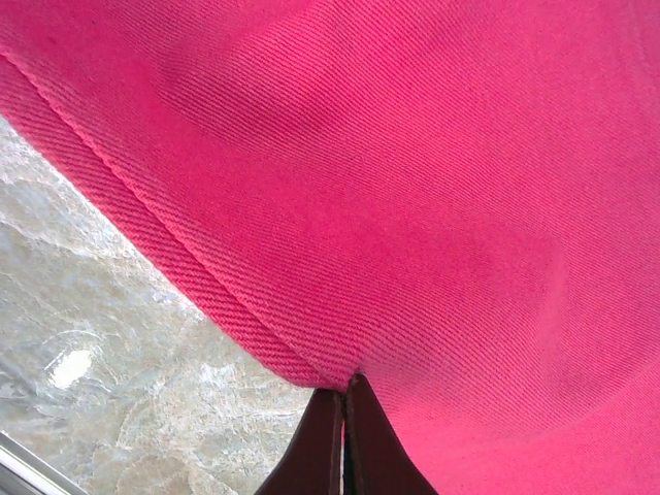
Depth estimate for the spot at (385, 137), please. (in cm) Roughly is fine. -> 15 cm
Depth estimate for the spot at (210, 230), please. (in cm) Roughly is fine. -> 9 cm
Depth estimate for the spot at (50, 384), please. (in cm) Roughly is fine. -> 21 cm
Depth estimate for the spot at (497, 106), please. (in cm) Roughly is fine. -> 16 cm
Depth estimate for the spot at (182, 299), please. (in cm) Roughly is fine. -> 19 cm
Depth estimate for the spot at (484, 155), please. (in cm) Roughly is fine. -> 16 cm
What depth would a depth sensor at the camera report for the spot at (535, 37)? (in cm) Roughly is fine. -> 16 cm
